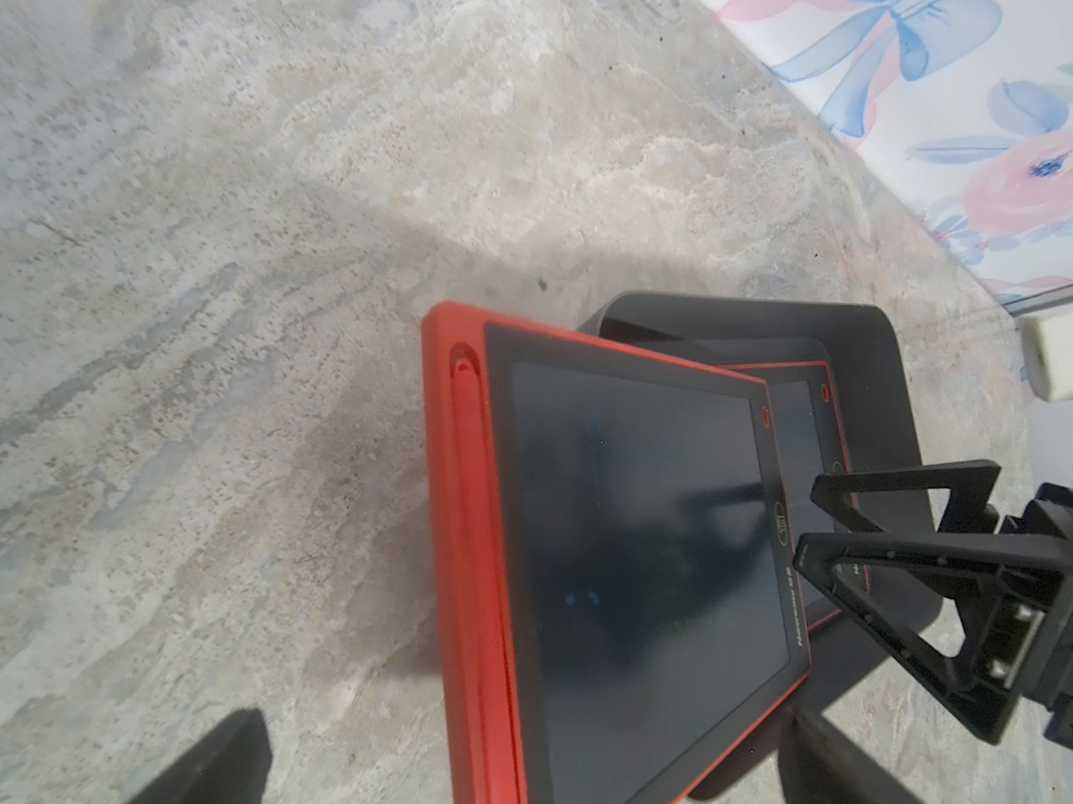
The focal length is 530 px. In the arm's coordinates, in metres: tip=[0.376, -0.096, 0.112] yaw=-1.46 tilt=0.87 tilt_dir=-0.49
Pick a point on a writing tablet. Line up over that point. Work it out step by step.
Writing tablet: at (619, 588)
Spot straight below the gripper: (489, 711)
Error right in the picture ≈ 0.046 m
Error up in the picture ≈ 0.020 m
Picture right, in the arm's axes = (cos(yaw), sin(yaw)) = (cos(-1.46), sin(-1.46)) = (0.111, -0.994)
Picture up, in the arm's axes = (-sin(yaw), cos(yaw)) = (0.994, 0.111)
Move = error right × picture right + error up × picture up = 0.046 × (0.111, -0.994) + 0.020 × (0.994, 0.111) = (0.025, -0.044) m
Target = tip + move = (0.376, -0.096) + (0.025, -0.044) = (0.401, -0.140) m
Distance to move = √(0.025² + (-0.044)²) = 0.051 m
Lined up already (within 0.02 m)? 0.051 ≥ 0.02, so no
